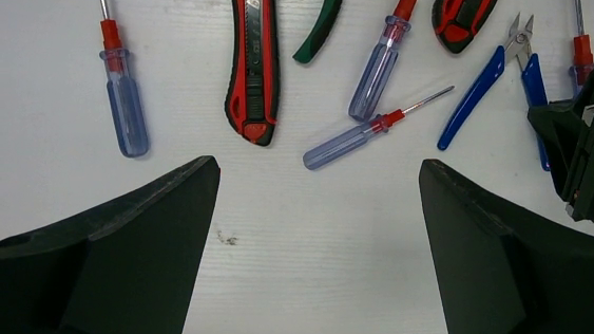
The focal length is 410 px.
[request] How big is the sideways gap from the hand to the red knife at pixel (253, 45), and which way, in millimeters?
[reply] Roughly 54 millimeters to the left.
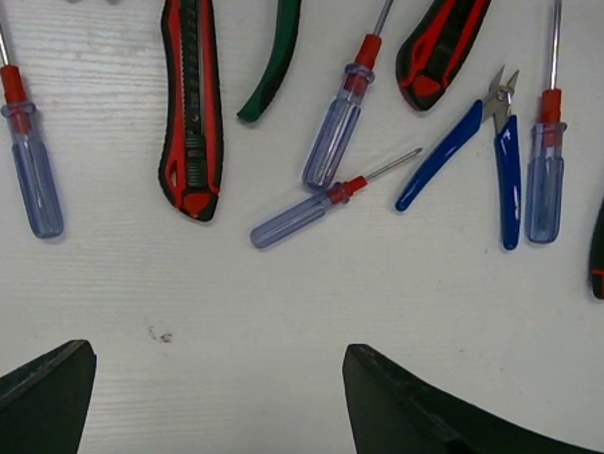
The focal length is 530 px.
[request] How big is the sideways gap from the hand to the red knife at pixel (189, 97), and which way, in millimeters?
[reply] Roughly 25 millimeters to the left.
